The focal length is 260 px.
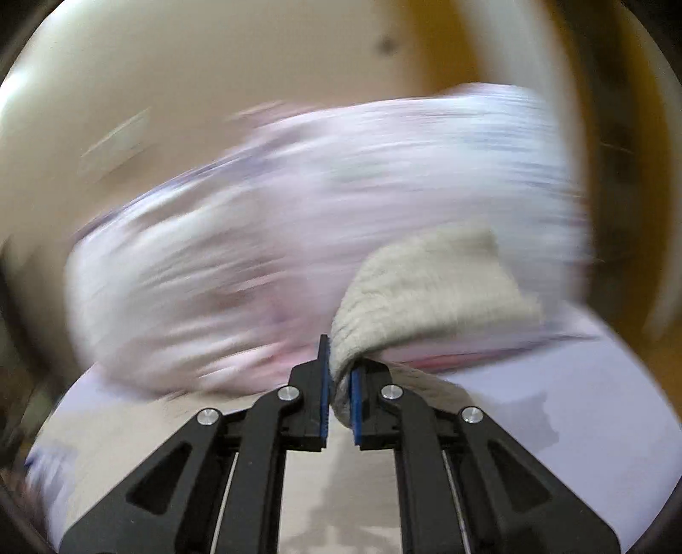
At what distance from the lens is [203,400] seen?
1.066ft

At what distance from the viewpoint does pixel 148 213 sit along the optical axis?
1.006 feet

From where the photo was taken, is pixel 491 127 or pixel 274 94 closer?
pixel 491 127

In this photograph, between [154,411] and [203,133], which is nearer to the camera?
[154,411]

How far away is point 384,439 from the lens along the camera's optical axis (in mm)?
65

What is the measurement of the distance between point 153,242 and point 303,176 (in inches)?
9.17

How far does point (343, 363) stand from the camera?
97 mm

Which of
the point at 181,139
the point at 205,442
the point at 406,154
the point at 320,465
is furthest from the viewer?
the point at 181,139

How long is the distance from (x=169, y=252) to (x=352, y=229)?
0.827 feet

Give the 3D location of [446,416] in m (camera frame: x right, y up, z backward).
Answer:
(0.033, -0.042, -0.070)

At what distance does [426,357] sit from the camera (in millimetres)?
277

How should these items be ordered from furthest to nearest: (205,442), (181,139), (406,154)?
(181,139) > (406,154) > (205,442)

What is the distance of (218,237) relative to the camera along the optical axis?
1.057 ft

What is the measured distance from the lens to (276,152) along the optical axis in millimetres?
331

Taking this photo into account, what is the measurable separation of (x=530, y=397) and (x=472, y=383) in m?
0.080

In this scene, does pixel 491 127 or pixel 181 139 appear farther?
pixel 181 139

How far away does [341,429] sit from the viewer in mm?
258

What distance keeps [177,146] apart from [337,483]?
578 mm

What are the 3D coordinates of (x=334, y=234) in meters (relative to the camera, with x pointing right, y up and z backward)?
(-0.006, 0.058, -0.309)

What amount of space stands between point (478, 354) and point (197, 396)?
40.2 centimetres

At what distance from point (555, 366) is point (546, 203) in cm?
21.0

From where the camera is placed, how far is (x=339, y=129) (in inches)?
11.98

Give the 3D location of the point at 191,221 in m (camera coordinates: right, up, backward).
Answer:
(-0.202, 0.084, -0.309)
